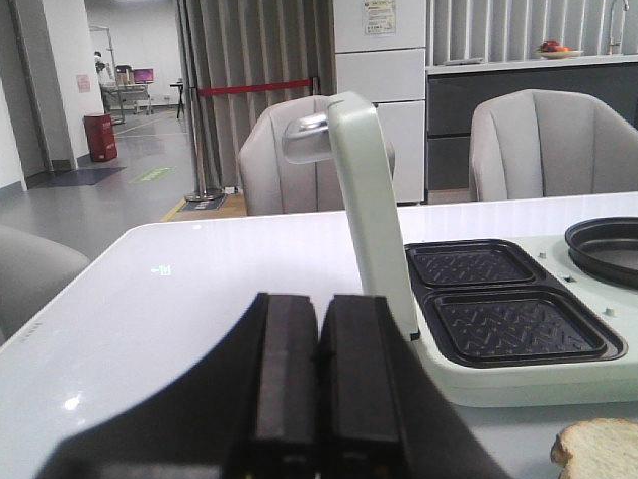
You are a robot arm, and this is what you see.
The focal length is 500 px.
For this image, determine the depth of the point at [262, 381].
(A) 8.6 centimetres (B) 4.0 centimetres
(A)
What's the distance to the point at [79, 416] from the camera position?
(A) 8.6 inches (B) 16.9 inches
(B)
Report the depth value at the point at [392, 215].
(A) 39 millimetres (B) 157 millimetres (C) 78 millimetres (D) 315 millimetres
(D)
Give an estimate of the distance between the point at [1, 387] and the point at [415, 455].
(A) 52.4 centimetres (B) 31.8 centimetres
(A)
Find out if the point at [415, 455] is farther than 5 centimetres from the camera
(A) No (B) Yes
(B)
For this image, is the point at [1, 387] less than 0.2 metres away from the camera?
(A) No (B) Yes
(A)
